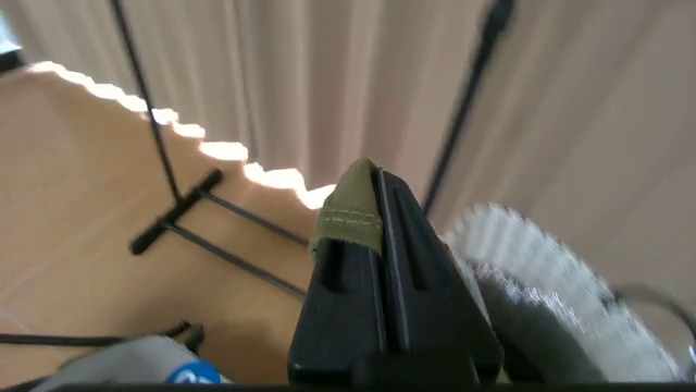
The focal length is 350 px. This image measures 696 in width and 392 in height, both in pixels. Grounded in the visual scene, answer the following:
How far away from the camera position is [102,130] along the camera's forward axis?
132.5cm

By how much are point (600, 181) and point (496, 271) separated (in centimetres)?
33.6

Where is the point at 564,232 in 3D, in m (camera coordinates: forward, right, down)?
(0.912, 0.563, 0.086)

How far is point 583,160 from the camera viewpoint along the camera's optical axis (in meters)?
0.77

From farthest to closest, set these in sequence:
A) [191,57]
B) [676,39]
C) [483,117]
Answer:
[191,57] > [483,117] > [676,39]

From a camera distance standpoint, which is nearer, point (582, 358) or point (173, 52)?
point (582, 358)

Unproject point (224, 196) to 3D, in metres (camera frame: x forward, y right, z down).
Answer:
(1.163, -0.402, -0.008)

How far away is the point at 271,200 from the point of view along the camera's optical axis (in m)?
1.16

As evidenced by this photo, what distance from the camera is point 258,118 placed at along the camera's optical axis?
1096mm

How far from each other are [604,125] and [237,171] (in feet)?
3.41

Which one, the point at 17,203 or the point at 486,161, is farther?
the point at 17,203

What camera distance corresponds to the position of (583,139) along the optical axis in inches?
29.09

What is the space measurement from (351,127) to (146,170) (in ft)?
2.46

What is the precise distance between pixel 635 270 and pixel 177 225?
1.27m

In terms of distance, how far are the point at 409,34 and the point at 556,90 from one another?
1.029 ft

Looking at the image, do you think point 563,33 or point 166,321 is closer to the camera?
point 563,33

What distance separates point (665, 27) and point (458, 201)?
1.796 feet

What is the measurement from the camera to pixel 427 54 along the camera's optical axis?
746 mm

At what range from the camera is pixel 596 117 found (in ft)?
2.29

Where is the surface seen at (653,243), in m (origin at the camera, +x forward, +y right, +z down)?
(0.845, 0.735, 0.106)

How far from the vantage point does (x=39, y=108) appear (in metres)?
1.39

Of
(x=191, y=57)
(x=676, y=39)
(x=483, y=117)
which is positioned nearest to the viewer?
(x=676, y=39)

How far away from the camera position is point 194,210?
3.682 feet
